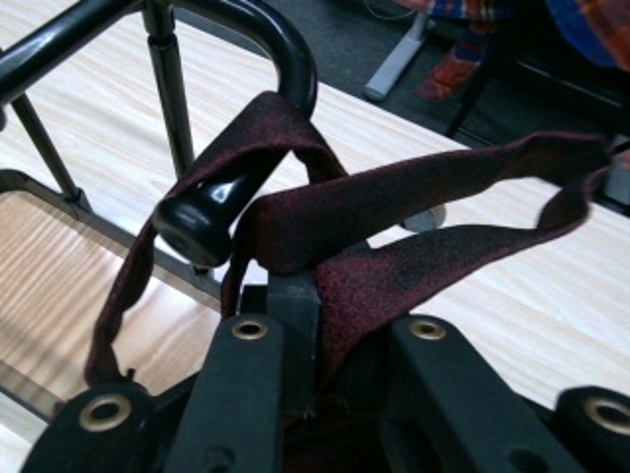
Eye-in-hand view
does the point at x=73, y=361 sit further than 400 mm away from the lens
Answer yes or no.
No.
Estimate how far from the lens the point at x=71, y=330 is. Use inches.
8.8 in.
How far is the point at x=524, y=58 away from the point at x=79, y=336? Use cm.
97.3 cm.
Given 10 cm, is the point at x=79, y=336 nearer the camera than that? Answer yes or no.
No.
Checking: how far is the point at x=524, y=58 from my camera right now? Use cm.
90.6 cm.
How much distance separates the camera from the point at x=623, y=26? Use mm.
724 mm.
